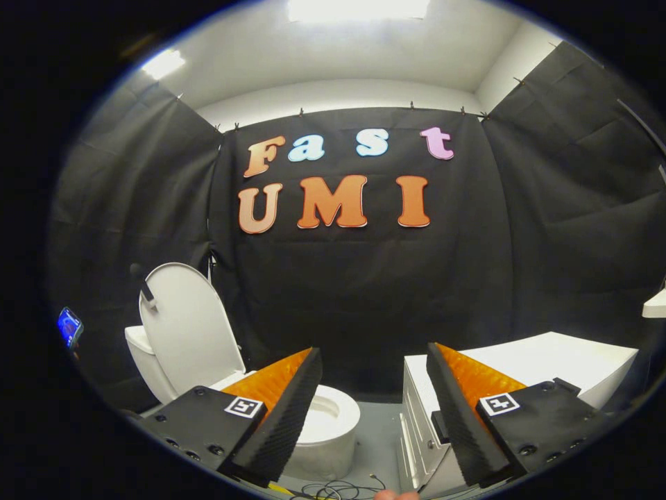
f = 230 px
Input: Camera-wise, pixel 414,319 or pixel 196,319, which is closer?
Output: Pixel 196,319
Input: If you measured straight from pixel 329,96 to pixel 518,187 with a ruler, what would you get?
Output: 166.5 cm
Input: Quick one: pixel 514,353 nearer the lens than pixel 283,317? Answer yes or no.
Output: Yes
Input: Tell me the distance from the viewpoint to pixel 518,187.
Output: 90.0 cm
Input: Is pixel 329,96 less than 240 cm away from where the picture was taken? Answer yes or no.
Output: Yes
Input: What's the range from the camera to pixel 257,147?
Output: 152.7 cm
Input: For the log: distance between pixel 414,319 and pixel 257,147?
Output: 174.6 cm
